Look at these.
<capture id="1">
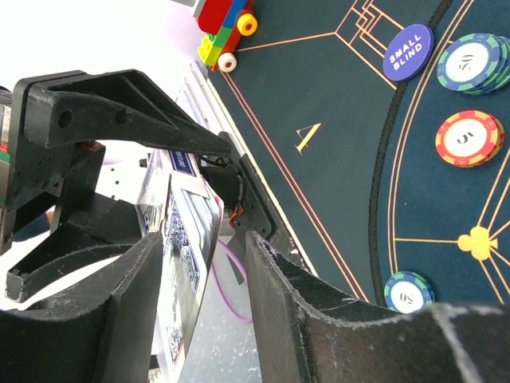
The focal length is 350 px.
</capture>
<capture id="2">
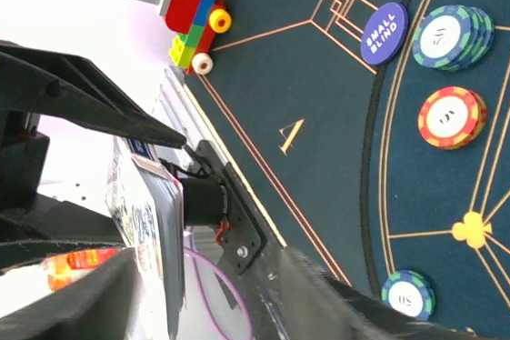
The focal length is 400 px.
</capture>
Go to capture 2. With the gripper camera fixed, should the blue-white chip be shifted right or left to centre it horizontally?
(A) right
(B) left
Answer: B
